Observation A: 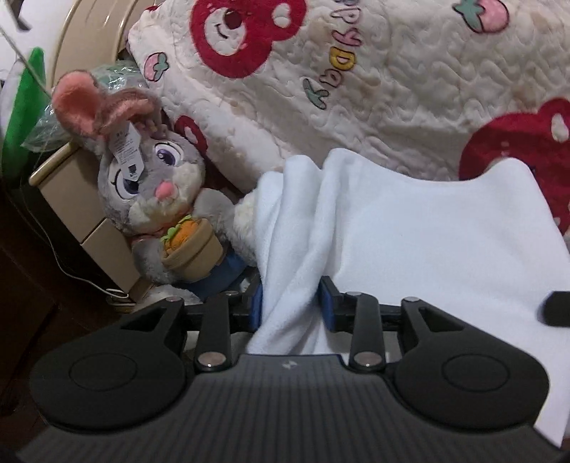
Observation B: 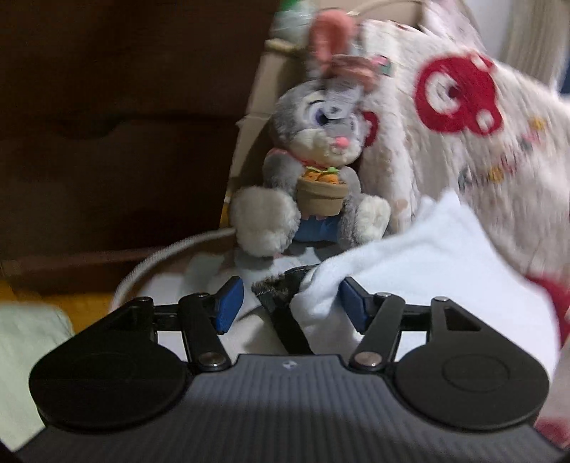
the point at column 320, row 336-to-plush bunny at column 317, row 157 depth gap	34.0 cm
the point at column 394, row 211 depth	54.2 cm
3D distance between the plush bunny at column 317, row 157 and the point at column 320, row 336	38.8 cm
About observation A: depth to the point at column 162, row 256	37.4 cm
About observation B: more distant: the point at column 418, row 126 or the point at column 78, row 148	The point at column 418, row 126
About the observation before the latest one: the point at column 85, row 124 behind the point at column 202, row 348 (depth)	25.7 cm
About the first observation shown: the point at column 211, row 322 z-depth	8.1 cm
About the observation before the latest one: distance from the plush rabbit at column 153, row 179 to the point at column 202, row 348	35.7 cm
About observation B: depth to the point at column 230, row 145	30.3 cm
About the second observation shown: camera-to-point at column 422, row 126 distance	51.7 cm
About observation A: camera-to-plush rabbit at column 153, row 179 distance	36.0 cm
